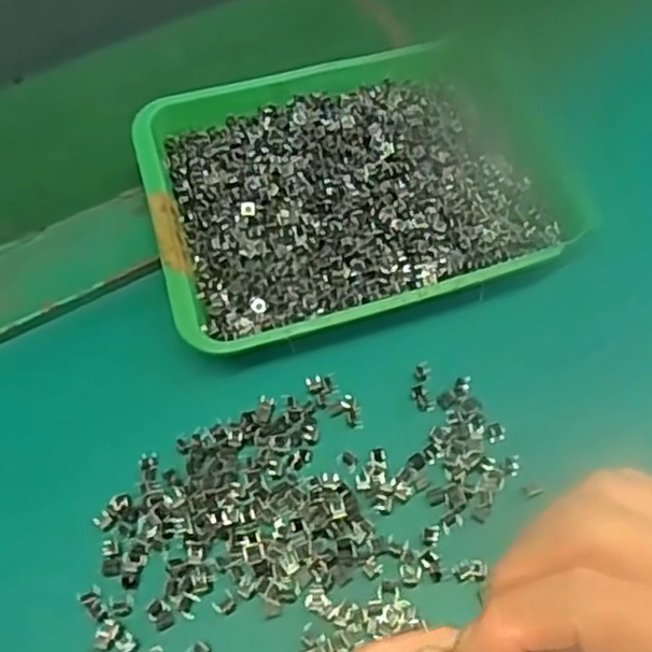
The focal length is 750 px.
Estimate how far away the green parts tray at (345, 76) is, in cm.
40.4
